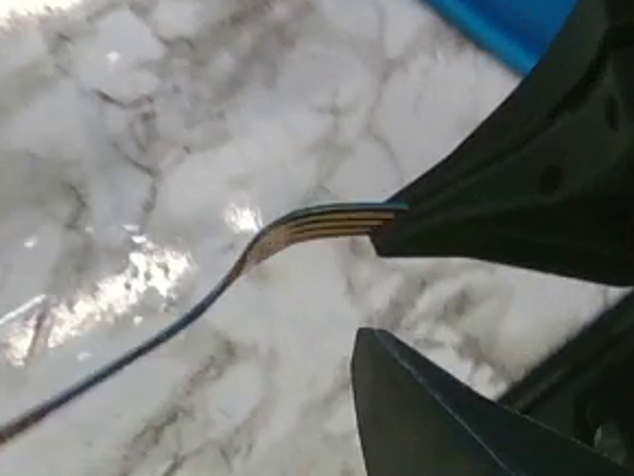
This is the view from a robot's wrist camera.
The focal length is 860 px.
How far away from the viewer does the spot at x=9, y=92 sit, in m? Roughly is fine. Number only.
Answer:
0.33
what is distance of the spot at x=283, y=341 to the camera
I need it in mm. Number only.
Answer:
417
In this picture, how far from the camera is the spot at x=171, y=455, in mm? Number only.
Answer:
382
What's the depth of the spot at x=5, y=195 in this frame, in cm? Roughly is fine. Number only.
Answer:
33
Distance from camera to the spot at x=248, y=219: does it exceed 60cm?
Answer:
no
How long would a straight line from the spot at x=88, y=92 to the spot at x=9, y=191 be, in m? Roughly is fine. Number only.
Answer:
0.05
